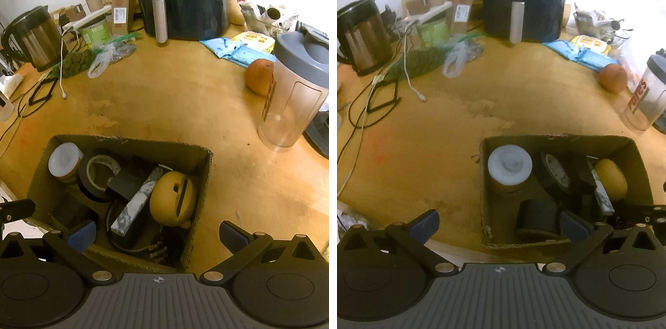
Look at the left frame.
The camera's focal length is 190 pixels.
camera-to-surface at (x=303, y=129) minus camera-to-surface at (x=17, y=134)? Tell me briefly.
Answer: I'd say -18.5 centimetres.
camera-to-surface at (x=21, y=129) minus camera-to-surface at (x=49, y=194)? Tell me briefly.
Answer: I'd say 15.4 centimetres.
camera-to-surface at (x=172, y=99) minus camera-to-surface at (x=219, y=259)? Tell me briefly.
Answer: I'd say 14.3 centimetres.
